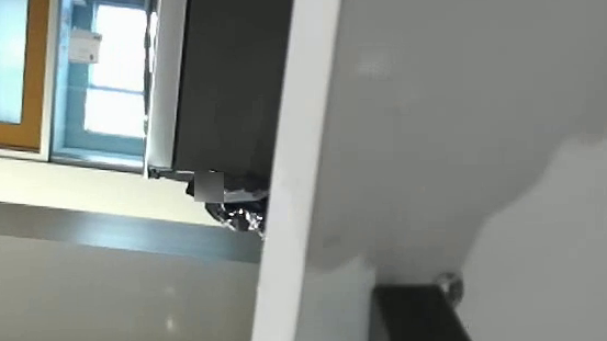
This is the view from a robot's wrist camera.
the small round metal fitting at (x=450, y=287) camera range (metres) ... 0.17
more remote of point (x=210, y=203) and point (x=133, y=231) ... point (x=133, y=231)
point (x=94, y=112) camera depth (metres) ... 4.95
point (x=22, y=300) distance to camera (metres) ... 2.98
est. distance the small round metal fitting at (x=450, y=287) to point (x=94, y=112) (metres) ... 4.97
point (x=124, y=122) or point (x=111, y=192) farther away ... point (x=124, y=122)
